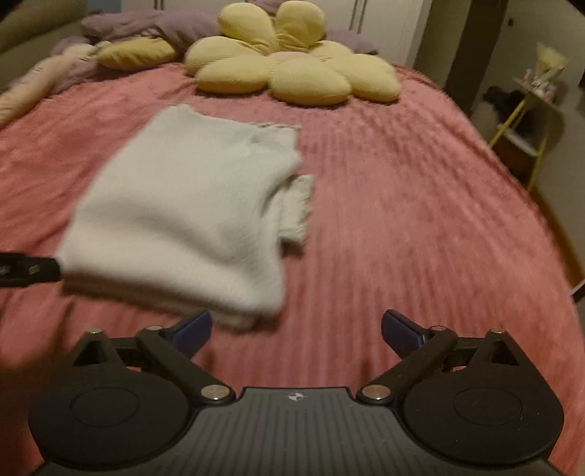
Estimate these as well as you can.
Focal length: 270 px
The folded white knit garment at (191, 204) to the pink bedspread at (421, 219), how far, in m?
Roughly 0.231 metres.
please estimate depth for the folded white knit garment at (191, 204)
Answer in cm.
Looks like 19.8 centimetres.
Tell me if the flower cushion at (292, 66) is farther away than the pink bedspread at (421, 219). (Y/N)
Y.
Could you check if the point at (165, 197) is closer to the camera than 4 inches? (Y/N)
N.
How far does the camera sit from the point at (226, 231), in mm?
Roughly 190 millimetres.
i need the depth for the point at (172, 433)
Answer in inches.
Somewhere near 1.6 inches.
